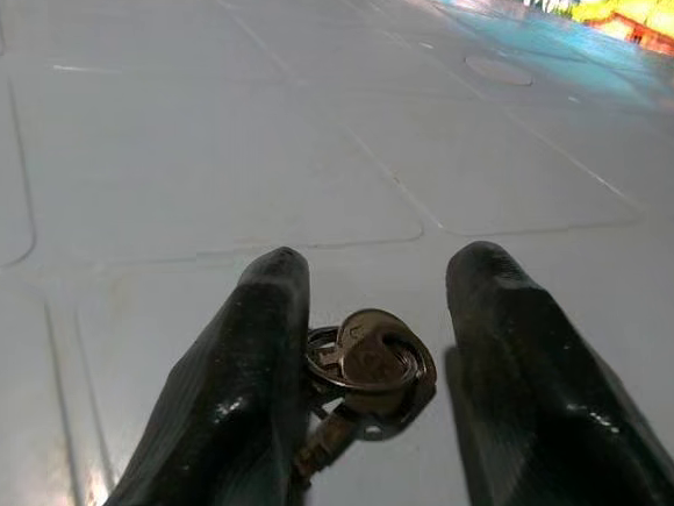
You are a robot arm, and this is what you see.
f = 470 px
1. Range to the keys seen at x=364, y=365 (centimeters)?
I'd estimate 9.7 cm.
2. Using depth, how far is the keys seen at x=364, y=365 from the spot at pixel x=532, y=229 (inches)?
Straight line: 4.0 in.
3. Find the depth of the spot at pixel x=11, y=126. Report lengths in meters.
0.147 m or so.
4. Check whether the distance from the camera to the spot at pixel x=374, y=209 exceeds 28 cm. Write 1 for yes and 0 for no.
0
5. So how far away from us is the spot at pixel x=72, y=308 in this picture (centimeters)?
The camera is 10.2 cm from the spot at pixel x=72, y=308.
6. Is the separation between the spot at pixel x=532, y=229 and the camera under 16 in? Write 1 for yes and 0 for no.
1
